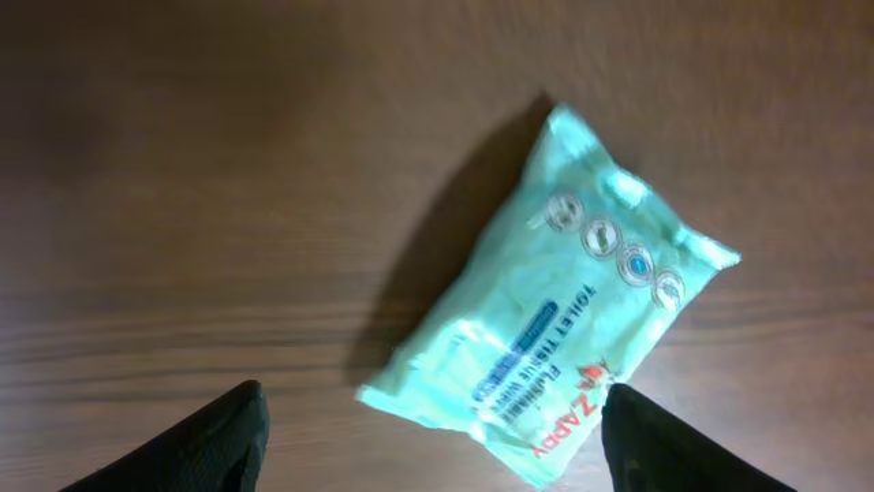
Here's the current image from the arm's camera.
move to the pale teal pouch at pixel (590, 265) in tool frame:
Right 5.2 cm; up 0.4 cm; forward 5.9 cm
